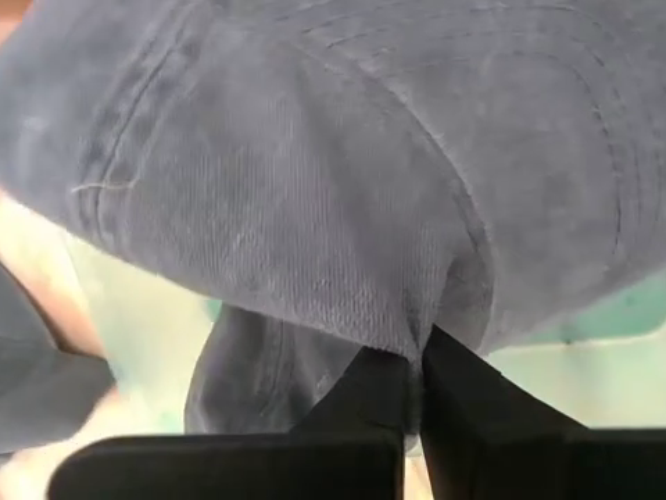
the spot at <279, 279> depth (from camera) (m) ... 0.093
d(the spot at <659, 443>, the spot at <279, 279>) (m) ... 0.070
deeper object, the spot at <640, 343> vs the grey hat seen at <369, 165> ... spot at <640, 343>
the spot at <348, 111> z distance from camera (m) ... 0.100
